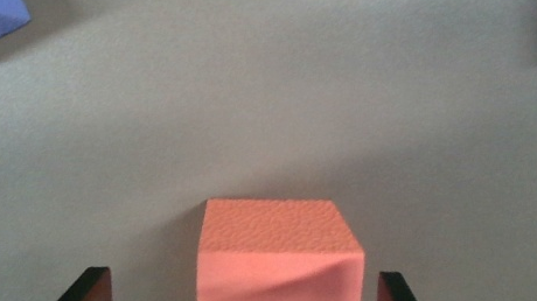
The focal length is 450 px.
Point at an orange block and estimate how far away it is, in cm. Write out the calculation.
Location: (278, 263)
Edges: (197, 298), (360, 298)
Span in pixels = 360 - 197 = 163 px
Physical span: about 5.6 cm
Depth = focal length * physical span / span in pixels = 450 * 5.6 / 163 = 15.5 cm
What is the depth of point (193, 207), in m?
0.213
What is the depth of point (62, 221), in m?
0.209
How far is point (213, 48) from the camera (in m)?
0.202
